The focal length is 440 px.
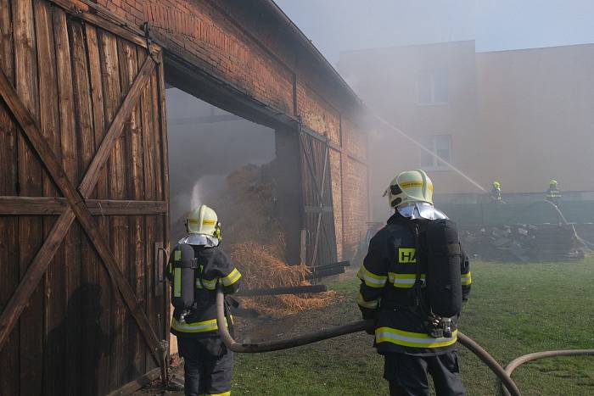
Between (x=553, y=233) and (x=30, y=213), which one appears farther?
(x=553, y=233)

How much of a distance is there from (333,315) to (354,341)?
1.31 metres

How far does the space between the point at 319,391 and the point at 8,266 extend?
8.68ft

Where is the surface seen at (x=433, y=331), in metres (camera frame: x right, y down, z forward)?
(0.79, 0.77, 2.53)

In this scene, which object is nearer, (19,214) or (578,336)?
(19,214)

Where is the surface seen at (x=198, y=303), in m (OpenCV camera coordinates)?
(-0.71, 0.77, 3.19)

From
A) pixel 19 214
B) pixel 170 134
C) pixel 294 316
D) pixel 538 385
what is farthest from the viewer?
pixel 170 134

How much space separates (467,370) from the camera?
4.29 meters

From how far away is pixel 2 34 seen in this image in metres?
2.89

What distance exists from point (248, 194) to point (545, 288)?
238 inches

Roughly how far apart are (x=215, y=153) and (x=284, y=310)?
6210 mm

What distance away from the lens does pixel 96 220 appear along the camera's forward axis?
3.67 meters

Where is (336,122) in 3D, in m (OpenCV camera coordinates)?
(1.10, -2.10, 12.20)

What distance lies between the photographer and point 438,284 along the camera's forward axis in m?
2.48

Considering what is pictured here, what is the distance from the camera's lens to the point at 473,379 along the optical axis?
4070 mm

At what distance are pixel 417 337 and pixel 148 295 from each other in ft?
9.13

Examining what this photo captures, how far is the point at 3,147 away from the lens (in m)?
2.88

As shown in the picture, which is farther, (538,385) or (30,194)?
(538,385)

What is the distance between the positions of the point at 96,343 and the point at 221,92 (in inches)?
145

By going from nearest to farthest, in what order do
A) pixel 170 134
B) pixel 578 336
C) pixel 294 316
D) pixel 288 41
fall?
pixel 578 336, pixel 294 316, pixel 288 41, pixel 170 134

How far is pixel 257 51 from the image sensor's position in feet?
24.0

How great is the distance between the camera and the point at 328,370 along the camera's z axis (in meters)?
4.44

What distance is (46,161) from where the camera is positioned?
318 cm
